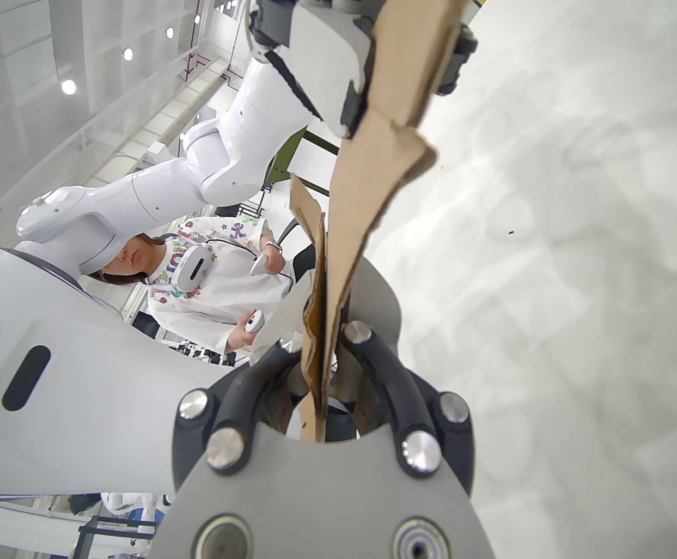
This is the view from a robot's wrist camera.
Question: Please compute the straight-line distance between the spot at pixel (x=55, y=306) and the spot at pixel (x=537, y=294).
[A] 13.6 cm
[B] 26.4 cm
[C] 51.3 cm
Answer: [C]

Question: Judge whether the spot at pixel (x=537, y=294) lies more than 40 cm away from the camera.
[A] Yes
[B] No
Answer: [B]

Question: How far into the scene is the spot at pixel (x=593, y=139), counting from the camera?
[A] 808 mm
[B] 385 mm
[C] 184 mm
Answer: [C]

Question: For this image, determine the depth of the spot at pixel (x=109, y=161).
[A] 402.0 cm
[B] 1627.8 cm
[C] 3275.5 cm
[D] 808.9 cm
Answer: [A]

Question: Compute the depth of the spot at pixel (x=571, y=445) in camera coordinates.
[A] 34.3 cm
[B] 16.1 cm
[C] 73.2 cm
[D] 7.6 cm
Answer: [B]

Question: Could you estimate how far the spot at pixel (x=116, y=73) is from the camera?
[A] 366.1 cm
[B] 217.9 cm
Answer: [A]

